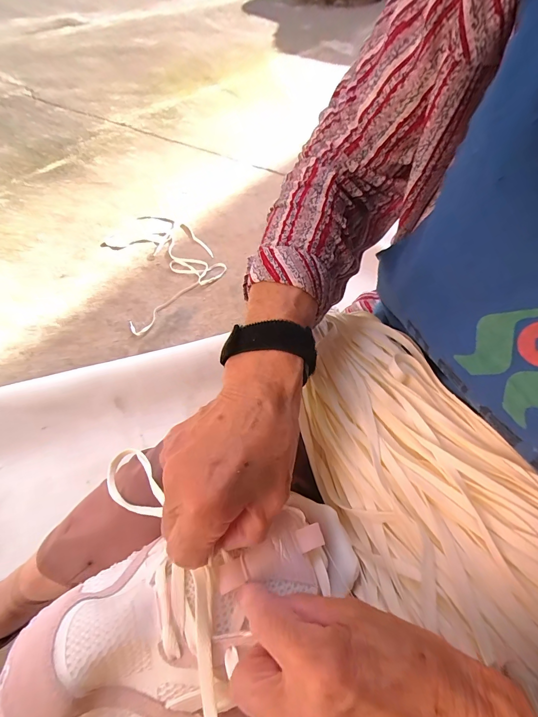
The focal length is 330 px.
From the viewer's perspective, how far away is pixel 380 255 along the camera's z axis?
32.4cm

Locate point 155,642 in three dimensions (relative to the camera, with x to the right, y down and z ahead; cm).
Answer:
(-6.6, 16.5, 19.4)

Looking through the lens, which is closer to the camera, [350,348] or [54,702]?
[54,702]

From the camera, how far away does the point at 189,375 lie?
2.353 ft

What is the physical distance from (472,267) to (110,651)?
0.303 meters

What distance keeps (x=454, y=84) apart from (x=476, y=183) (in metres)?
0.054

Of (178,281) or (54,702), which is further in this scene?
(178,281)

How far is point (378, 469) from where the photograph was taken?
254 millimetres

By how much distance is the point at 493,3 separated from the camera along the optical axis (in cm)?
15.4

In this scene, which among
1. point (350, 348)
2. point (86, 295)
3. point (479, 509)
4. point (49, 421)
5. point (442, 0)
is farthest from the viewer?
point (86, 295)

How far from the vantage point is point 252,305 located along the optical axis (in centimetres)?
23.3

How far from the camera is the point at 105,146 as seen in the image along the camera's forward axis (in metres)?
1.810

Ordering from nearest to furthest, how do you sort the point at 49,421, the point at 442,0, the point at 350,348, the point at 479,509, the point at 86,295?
the point at 442,0 → the point at 479,509 → the point at 350,348 → the point at 49,421 → the point at 86,295

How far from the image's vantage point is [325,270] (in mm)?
241

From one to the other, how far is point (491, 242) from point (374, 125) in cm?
10.9

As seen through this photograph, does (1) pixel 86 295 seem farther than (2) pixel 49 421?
Yes

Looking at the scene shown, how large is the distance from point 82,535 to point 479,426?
374mm

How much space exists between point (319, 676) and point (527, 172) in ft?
0.806

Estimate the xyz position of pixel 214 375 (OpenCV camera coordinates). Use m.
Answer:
(-0.118, 0.037, 0.719)

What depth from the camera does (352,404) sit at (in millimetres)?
279

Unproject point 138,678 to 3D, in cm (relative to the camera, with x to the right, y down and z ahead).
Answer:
(-7.6, 18.6, 19.4)

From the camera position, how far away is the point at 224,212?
1.240 metres

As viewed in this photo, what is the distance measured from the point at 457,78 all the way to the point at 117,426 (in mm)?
710
